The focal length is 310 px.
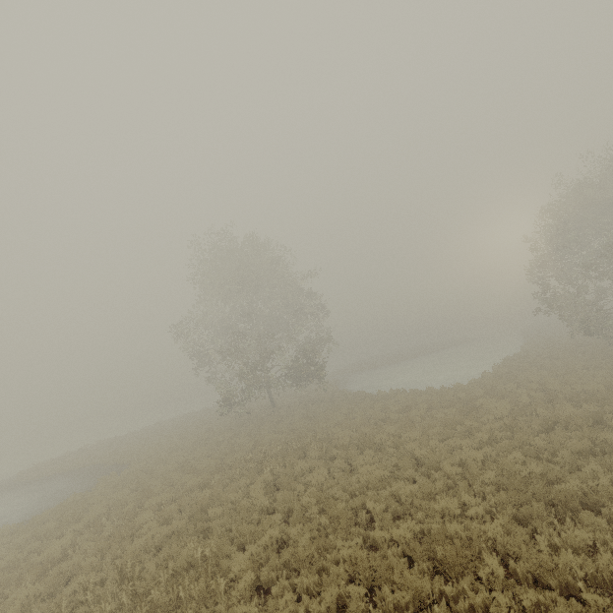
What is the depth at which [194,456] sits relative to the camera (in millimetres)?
20173

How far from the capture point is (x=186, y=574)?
28.4ft

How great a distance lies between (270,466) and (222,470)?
3897mm

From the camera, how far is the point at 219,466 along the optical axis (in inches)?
673

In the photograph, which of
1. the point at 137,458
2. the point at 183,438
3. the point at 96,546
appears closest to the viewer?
the point at 96,546

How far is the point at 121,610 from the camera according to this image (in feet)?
25.0

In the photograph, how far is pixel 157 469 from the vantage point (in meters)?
18.6

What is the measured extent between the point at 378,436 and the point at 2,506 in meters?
25.2

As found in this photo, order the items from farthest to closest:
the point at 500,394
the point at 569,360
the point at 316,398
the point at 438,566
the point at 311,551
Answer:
the point at 316,398 > the point at 569,360 > the point at 500,394 > the point at 311,551 > the point at 438,566

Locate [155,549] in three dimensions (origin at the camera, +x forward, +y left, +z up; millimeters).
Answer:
(10581, 5006, -8101)

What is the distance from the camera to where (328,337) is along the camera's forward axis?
103 feet

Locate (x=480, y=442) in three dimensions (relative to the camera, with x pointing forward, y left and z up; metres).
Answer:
(12.43, -6.88, -5.39)

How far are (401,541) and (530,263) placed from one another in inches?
1117

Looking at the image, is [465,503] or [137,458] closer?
[465,503]

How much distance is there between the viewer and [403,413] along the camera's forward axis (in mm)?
19639

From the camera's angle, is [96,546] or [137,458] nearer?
[96,546]

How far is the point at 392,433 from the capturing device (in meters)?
16.1

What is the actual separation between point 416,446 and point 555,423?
5.80 meters

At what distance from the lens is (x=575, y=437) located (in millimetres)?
10860

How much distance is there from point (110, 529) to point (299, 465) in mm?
7762

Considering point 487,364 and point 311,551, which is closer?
point 311,551
